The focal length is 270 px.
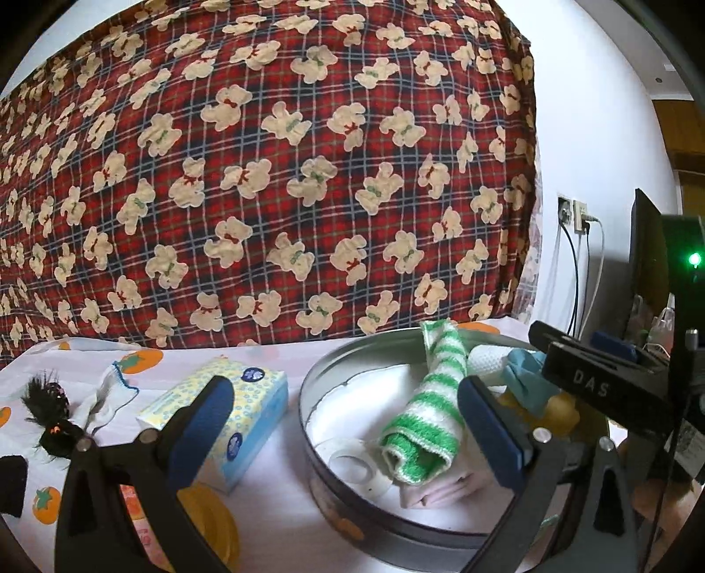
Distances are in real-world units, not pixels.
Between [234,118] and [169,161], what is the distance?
0.373 feet

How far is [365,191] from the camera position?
0.384 meters

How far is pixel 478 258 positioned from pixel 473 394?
1.476 feet

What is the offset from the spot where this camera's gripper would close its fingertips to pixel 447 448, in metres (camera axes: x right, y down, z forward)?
(0.069, 0.063, 0.020)

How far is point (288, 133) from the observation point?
32.9 centimetres

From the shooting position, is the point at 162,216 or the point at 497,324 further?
the point at 497,324

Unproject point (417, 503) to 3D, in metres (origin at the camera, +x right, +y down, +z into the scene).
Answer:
(0.051, 0.140, 0.144)

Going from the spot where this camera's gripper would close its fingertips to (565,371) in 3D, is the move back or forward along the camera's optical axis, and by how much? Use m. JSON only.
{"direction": "back", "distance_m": 0.032}

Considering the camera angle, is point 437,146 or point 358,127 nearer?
point 358,127

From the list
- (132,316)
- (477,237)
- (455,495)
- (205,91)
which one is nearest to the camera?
(455,495)

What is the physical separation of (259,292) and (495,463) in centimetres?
39.1

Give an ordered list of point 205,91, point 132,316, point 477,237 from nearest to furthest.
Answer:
1. point 205,91
2. point 132,316
3. point 477,237

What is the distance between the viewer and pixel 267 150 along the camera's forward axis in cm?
33.0

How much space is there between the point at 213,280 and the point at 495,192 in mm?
527

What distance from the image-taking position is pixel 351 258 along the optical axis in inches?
16.41

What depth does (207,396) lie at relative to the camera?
0.283 ft

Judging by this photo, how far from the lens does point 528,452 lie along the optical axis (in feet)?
0.185

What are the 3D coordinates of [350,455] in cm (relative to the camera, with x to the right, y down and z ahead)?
(0.4, 12.5, 19.5)

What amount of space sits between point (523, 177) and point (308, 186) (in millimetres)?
426

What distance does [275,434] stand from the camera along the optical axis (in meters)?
0.235

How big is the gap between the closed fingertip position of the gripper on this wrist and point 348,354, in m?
0.162

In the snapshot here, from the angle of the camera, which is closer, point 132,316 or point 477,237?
point 132,316

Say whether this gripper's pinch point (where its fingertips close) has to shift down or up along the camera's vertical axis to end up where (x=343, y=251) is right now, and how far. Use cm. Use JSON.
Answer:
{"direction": "up", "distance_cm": 11.2}

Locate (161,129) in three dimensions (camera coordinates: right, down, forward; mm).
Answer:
(-274, -257, 270)

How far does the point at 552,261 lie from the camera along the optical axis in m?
0.537

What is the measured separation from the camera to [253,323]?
1.391ft

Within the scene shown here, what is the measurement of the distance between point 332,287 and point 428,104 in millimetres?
355
